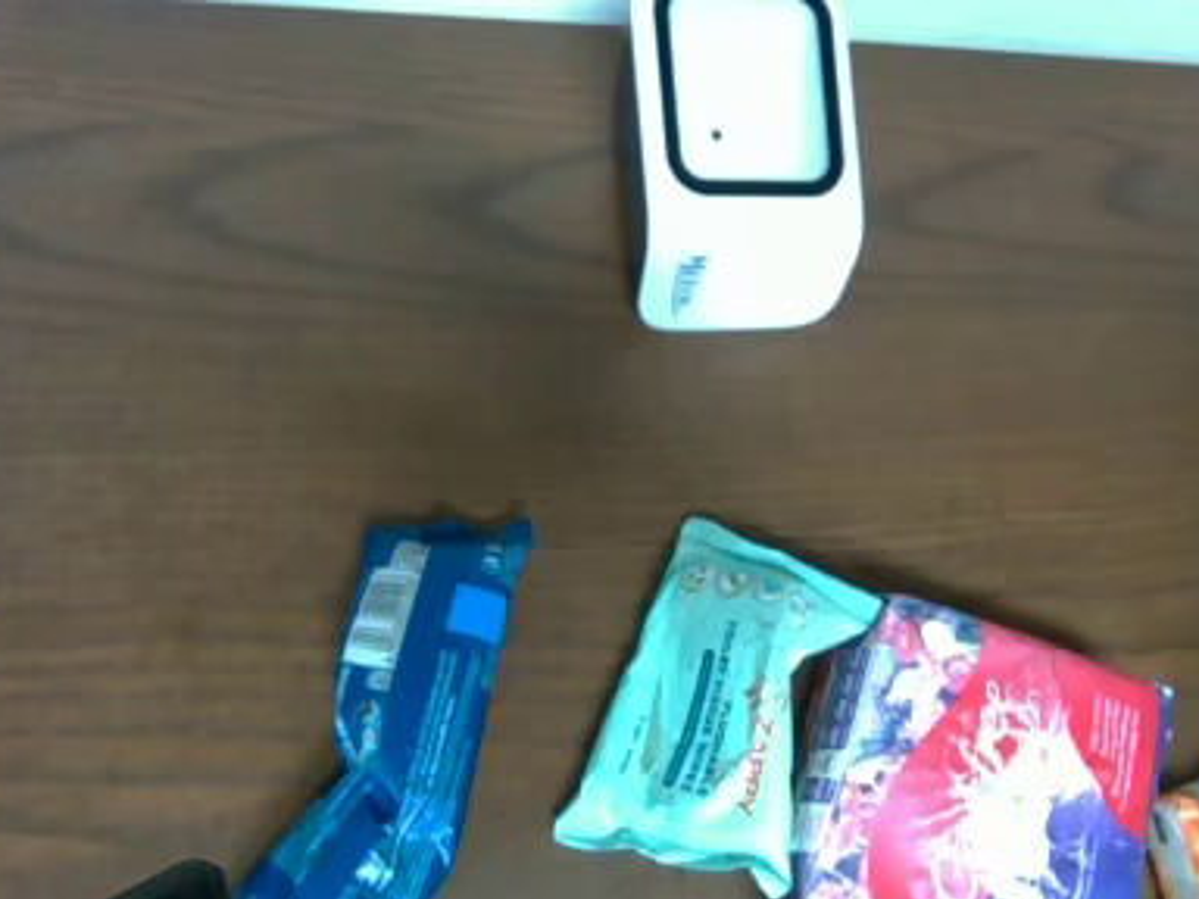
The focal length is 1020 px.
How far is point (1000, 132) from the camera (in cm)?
51.7
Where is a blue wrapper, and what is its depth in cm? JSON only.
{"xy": [341, 888], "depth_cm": 30.3}
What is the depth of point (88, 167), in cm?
38.9
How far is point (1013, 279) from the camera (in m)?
0.488
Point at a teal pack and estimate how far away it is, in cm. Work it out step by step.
Position in the image: (682, 800)
Edge pixels: (670, 862), (797, 564)
Apparent span = √((797 − 670)² + (862 − 564)²) = 324 px
True span ≈ 11.4 cm
Depth = focal length × true span ÷ apparent span = 1020 × 11.4 ÷ 324 = 35.9 cm
